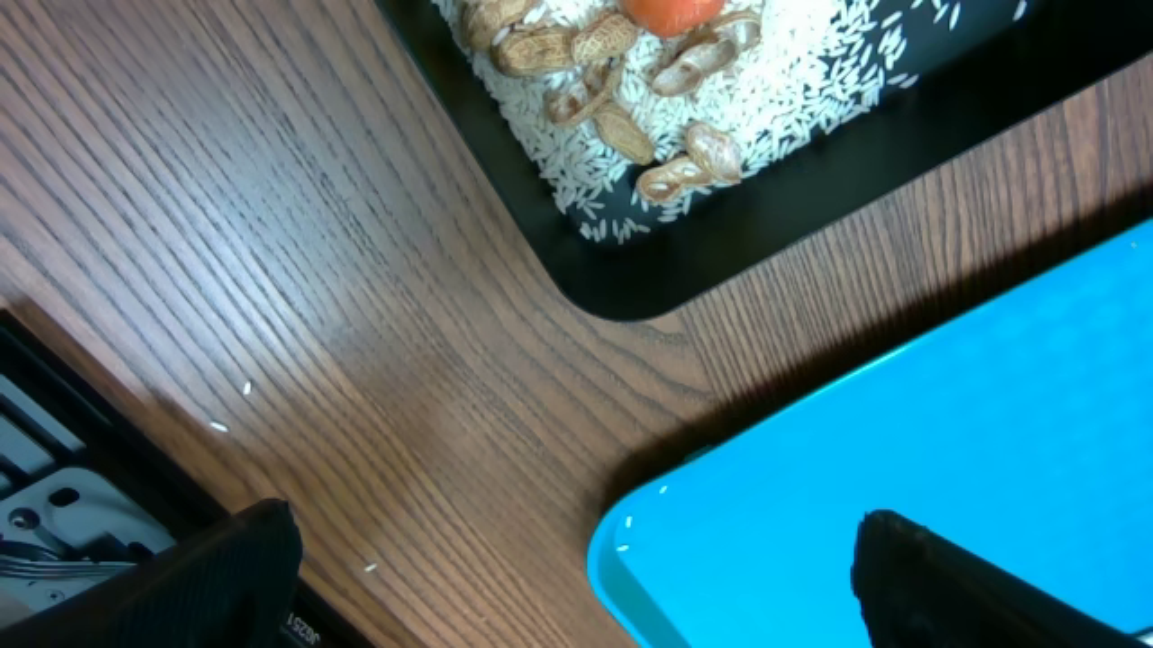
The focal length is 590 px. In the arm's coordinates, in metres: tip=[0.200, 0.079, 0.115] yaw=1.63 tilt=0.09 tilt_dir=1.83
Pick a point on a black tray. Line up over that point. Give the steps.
Black tray: at (1002, 69)
Where the gripper would land: (546, 274)
Error right in the picture ≈ 0.135 m
Error up in the picture ≈ 0.069 m
Picture right, in the arm's axes = (cos(yaw), sin(yaw)) = (cos(1.63), sin(1.63)) = (-0.059, 0.998)
Picture up, in the arm's axes = (-sin(yaw), cos(yaw)) = (-0.998, -0.059)
Move = error right × picture right + error up × picture up = 0.135 × (-0.059, 0.998) + 0.069 × (-0.998, -0.059) = (-0.077, 0.131) m
Goal = tip + move = (0.200, 0.079) + (-0.077, 0.131) = (0.123, 0.210) m
Distance to move = √((-0.077)² + 0.131²) = 0.152 m
Lined up before moving (within 0.02 m)? 0.152 ≥ 0.02, so no
